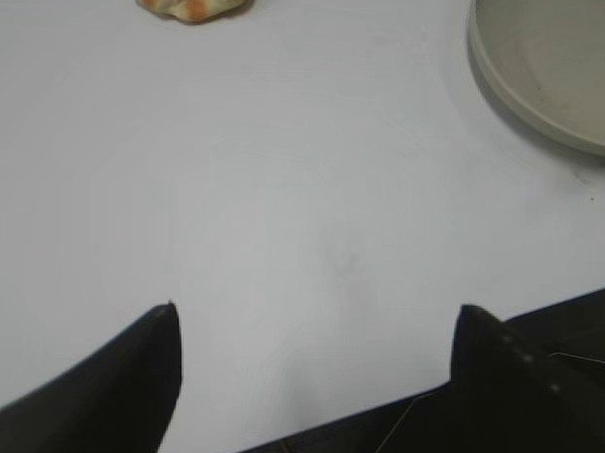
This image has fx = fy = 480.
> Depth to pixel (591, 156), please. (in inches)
13.0 in
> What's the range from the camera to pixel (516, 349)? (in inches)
3.7 in
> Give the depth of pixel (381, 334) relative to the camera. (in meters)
0.302 m
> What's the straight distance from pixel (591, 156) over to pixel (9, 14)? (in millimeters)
460 mm
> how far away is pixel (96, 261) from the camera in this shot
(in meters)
0.326 m
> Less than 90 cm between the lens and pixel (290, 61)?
Yes
